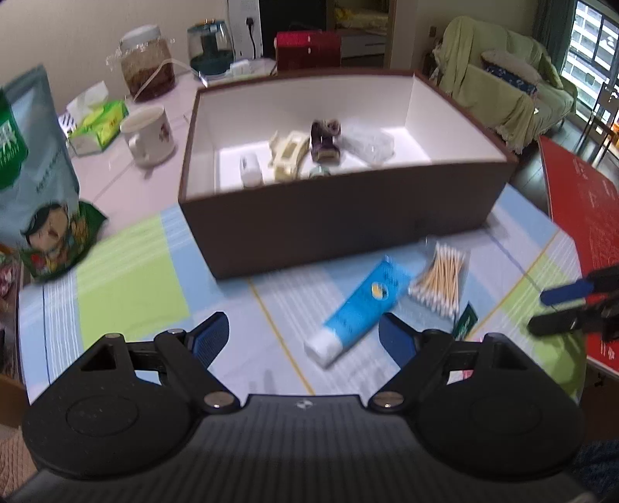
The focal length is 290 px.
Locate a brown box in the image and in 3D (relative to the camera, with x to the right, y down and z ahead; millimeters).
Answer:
(341,217), at (33, -26, 256)

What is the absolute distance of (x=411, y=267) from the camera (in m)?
0.30

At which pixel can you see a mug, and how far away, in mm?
(149, 134), 382 mm

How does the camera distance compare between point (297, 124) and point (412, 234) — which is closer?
point (412, 234)

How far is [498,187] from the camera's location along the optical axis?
27.1cm

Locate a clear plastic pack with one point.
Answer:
[370, 143]

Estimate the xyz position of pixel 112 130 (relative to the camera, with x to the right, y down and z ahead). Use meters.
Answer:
(-0.424, -0.257, 0.498)

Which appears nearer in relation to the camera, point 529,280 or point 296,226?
point 296,226

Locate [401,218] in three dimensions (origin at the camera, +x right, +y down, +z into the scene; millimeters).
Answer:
(99, -28, 278)

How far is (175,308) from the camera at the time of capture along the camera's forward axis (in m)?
0.28

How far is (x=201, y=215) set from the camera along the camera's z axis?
0.22 meters

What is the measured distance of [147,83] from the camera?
0.58 meters

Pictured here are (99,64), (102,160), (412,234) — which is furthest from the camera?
(99,64)

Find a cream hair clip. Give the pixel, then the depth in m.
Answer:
(288, 155), 0.397 m

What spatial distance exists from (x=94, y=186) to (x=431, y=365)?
561mm

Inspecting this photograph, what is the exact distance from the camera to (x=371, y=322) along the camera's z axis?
0.25 meters

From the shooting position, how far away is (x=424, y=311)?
0.886 feet

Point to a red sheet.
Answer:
(580, 217)

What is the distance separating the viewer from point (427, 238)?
31.9 centimetres

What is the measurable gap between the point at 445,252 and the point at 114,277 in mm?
385

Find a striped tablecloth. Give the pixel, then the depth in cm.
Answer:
(128, 283), 29.4 cm

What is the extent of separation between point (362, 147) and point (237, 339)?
1.019 feet

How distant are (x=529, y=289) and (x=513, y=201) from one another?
16.8 cm
